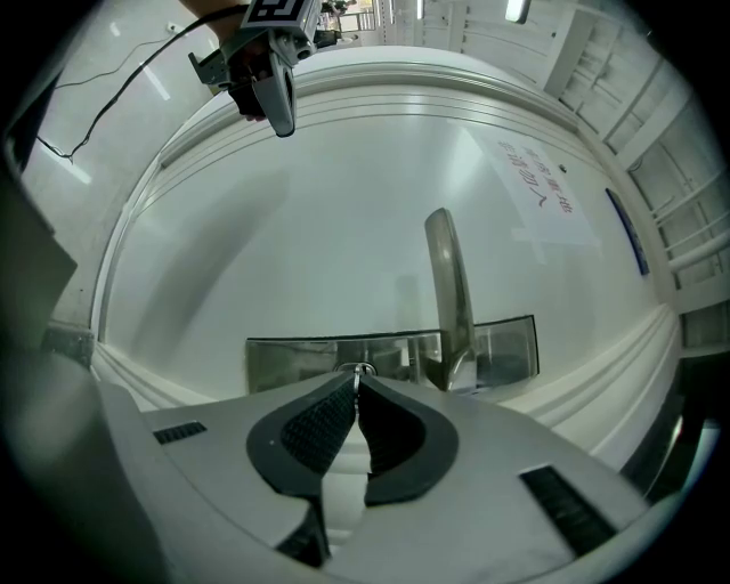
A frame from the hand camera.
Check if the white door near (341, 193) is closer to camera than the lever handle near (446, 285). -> No.
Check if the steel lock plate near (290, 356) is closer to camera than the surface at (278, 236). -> Yes.
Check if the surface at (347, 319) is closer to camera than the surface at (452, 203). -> Yes.
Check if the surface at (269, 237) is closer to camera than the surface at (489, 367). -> No.
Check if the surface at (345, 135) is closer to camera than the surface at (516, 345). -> No.
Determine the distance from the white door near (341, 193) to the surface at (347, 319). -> 16.7 cm.
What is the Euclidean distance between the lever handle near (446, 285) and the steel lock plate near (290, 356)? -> 15.3 cm.
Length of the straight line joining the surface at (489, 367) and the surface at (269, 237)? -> 29.6 cm.
